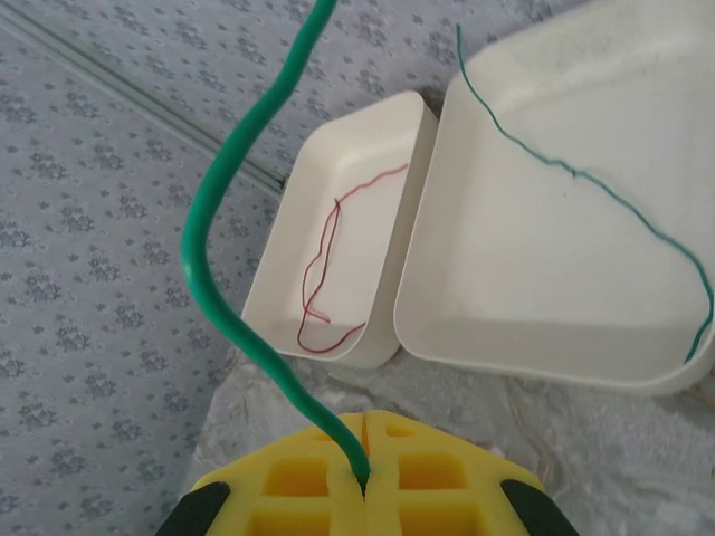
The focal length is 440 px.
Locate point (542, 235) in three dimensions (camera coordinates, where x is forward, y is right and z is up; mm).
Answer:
(435, 184, 34)

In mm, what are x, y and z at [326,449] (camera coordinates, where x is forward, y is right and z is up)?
(74, -5, -31)

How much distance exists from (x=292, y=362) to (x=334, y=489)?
590 mm

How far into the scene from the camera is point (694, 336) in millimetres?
318

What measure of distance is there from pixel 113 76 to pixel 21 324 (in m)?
0.416

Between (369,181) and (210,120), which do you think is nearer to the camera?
(369,181)

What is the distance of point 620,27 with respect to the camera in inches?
16.73

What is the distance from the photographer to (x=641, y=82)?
42.8 centimetres

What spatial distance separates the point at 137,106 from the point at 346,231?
0.433 m

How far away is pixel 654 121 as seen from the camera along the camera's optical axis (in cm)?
40.3

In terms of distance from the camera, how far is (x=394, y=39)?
52.6 centimetres

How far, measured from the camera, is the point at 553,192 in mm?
445

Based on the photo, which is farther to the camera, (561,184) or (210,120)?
(210,120)

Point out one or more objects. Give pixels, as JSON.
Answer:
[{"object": "green cable", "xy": [192, 262]}, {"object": "red cable", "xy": [334, 213]}]

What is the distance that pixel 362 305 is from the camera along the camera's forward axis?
574 millimetres

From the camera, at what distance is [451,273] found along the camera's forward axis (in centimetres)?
48.5

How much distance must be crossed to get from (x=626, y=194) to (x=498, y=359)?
0.623 ft

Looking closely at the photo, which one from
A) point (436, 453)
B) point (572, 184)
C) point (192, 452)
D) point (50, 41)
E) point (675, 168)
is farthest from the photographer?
point (192, 452)
